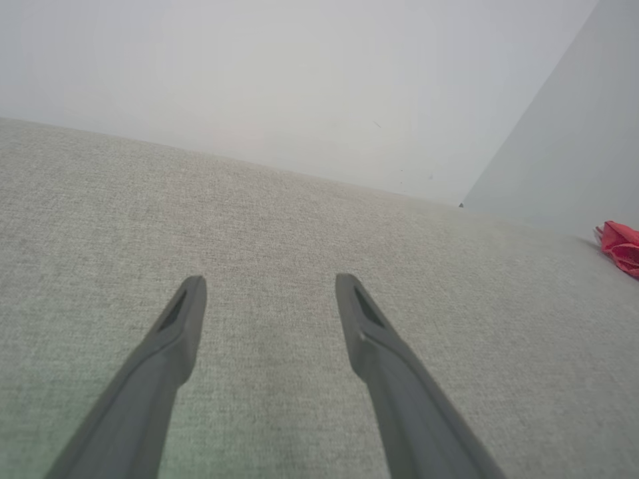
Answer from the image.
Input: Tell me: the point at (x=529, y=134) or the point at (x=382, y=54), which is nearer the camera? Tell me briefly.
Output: Closer: the point at (x=382, y=54)
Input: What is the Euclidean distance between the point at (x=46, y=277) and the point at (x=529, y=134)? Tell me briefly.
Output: approx 63.3 centimetres
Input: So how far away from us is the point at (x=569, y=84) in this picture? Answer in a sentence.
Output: The point at (x=569, y=84) sits about 50.2 centimetres away.
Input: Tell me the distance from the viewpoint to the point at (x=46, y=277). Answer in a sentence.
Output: It's about 12.7 centimetres away.
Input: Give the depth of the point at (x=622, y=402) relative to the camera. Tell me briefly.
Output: Somewhere near 19.6 centimetres.
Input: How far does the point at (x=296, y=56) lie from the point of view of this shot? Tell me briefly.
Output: Close to 40.7 centimetres.
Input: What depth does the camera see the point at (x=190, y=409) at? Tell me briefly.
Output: Around 11.0 centimetres.
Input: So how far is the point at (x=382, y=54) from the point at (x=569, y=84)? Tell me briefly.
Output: Roughly 28.9 centimetres.
